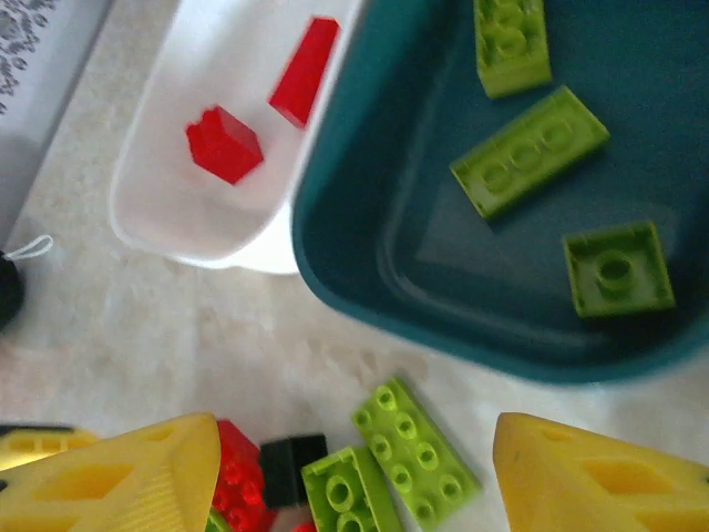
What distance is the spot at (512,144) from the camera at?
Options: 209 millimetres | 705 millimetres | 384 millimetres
209 millimetres
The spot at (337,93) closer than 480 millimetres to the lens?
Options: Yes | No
Yes
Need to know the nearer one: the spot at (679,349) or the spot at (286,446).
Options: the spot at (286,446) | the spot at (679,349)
the spot at (679,349)
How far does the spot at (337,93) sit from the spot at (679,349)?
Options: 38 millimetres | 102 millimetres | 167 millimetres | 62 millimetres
167 millimetres
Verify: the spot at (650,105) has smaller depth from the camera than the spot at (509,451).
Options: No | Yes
No
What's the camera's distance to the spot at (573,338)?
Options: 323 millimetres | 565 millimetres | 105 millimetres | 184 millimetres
184 millimetres
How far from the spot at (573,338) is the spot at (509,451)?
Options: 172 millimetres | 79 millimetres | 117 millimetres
117 millimetres
